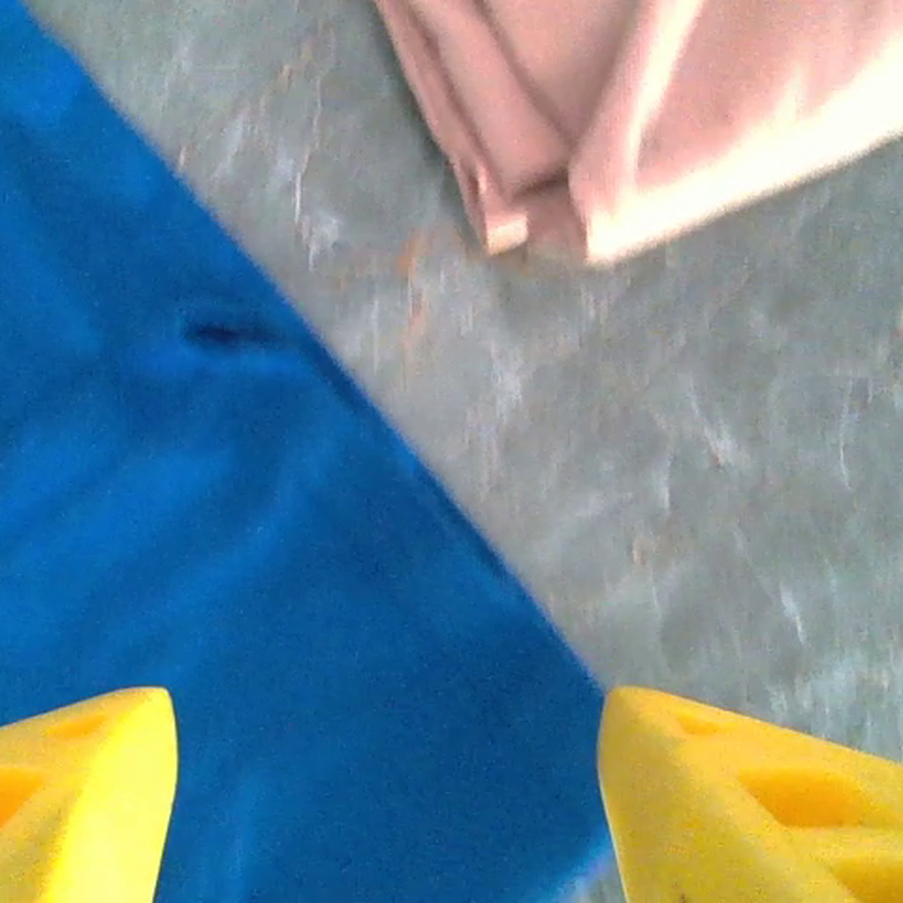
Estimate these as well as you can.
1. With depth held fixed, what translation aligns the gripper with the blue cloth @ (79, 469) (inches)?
Lining up the fingers on the blue cloth means moving them 2.6 inches left and 0.0 inches up.
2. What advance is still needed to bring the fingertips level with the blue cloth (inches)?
The gripper's remaining advance to be level with the blue cloth is 2.7 inches.
